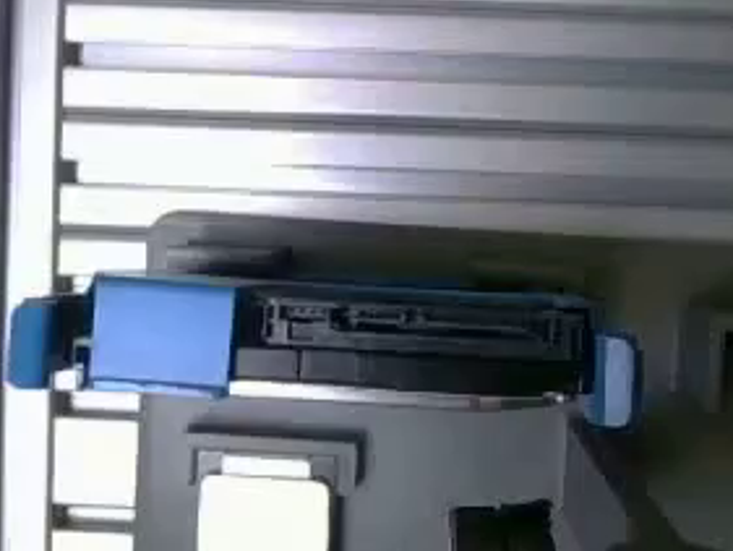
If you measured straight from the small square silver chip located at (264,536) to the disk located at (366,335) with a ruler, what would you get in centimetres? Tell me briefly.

Close to 16.1 centimetres.

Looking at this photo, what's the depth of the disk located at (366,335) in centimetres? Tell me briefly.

19.8 centimetres.

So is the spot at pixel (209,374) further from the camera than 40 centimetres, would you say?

no

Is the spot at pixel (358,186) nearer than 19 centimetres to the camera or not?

no

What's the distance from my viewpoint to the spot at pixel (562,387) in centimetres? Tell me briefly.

Roughly 19.3 centimetres from the viewpoint.

